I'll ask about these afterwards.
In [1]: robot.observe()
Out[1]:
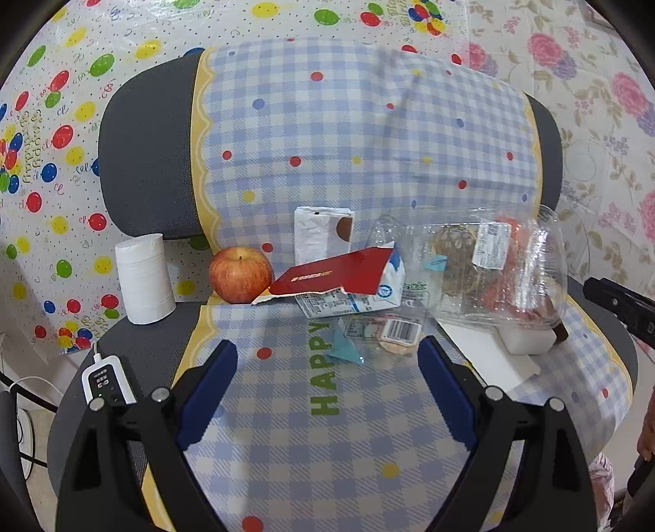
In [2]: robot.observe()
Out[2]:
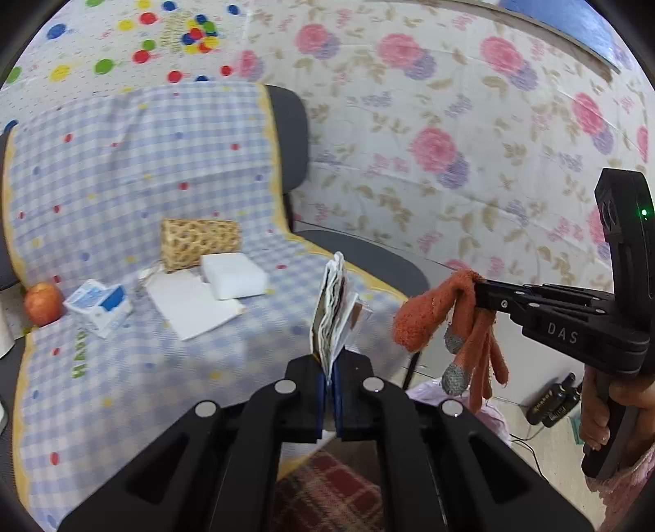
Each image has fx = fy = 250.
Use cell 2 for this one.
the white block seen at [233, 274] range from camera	31.0 centimeters
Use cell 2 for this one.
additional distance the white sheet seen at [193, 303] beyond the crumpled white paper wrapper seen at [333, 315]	19.3 centimeters
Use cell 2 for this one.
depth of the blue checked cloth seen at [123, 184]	29.4 centimeters
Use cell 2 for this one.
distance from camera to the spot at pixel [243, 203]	48.3 centimeters
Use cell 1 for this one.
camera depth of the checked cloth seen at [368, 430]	16.5 centimeters
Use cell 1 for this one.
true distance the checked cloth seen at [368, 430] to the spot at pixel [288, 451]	6.3 centimeters
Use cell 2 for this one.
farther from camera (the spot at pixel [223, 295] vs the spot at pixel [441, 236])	the spot at pixel [441, 236]
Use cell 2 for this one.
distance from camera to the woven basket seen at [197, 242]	34.9 centimeters
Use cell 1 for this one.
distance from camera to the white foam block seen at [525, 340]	20.2 centimeters
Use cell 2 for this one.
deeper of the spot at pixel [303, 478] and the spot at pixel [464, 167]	the spot at pixel [464, 167]
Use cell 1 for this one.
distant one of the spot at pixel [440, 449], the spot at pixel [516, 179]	the spot at pixel [516, 179]
